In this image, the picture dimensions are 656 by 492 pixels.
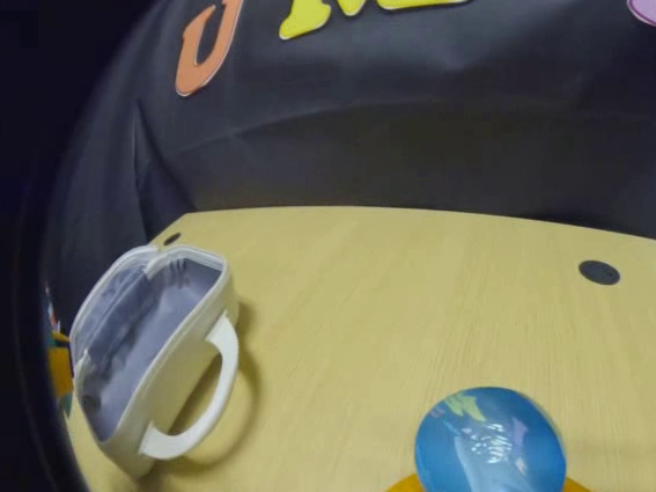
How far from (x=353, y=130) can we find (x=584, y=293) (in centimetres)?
49.5

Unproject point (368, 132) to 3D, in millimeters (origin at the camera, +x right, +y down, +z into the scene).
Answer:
(56, -230, 656)

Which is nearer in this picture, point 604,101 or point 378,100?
point 604,101

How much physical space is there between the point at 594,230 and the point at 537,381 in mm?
385

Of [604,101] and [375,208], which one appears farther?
[375,208]

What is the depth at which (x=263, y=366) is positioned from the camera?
1.166 feet

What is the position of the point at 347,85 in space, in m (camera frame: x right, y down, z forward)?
(0.006, -0.325, 0.630)

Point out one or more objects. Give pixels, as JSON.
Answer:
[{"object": "suitcase", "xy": [147, 354]}]

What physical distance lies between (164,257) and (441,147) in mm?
459

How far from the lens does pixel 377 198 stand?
71.2cm

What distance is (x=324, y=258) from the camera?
536 mm

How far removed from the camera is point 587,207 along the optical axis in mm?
524

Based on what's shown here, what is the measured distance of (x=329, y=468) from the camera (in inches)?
9.31

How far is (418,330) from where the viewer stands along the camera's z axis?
1.180 ft

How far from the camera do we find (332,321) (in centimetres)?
40.0

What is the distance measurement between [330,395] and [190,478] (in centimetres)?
15.7

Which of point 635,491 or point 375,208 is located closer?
point 635,491

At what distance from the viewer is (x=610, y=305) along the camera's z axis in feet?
1.096
